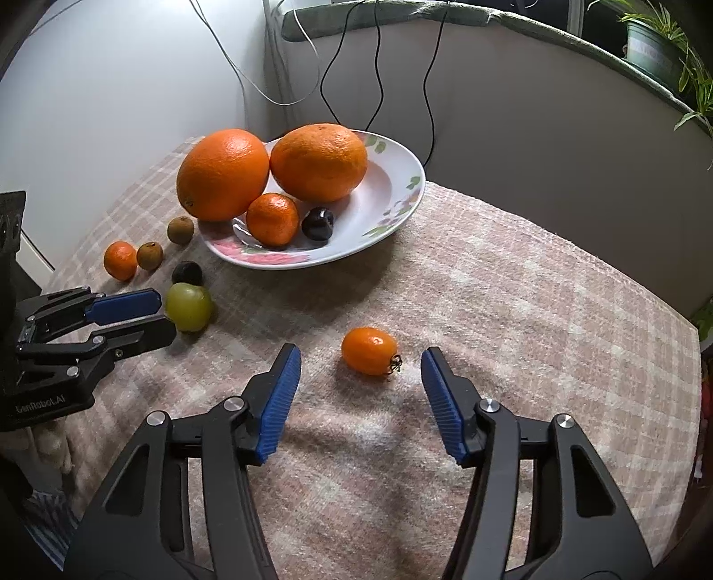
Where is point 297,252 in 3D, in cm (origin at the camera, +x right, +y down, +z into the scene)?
(-3.8, -1.8, 16.8)

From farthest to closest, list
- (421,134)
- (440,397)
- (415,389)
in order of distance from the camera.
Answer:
(421,134) → (415,389) → (440,397)

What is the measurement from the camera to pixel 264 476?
108 mm

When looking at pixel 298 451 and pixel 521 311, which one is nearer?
pixel 298 451

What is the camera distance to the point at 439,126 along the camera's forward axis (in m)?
0.43

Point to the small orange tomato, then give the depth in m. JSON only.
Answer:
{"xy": [369, 350], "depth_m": 0.129}

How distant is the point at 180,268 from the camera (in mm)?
172

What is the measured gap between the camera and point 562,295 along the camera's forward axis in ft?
0.52

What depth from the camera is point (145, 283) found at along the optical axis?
0.19m

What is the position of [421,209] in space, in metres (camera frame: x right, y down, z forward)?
(0.051, -0.058, 0.212)

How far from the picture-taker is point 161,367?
144 mm

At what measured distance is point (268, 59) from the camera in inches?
17.34

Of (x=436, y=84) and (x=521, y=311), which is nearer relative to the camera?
(x=521, y=311)

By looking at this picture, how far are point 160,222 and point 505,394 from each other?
0.34 metres

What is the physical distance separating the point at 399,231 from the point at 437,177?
0.38 metres

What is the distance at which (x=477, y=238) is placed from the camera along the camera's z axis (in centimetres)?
19.1

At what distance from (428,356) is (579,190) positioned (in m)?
0.48

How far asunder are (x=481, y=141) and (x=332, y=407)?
18.75 inches
